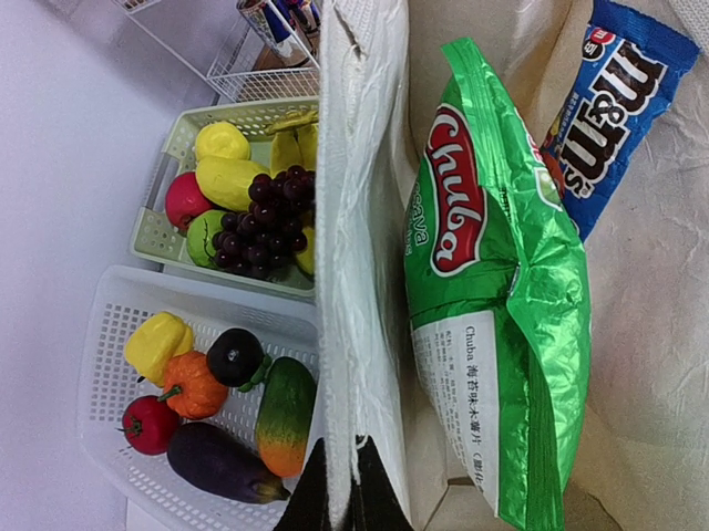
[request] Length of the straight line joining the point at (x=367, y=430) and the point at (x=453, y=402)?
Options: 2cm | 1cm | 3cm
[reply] 3cm
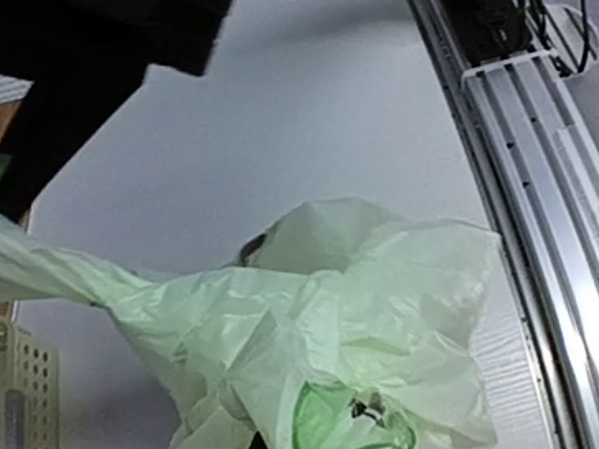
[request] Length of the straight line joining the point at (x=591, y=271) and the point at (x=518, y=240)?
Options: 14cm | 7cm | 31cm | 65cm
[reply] 7cm
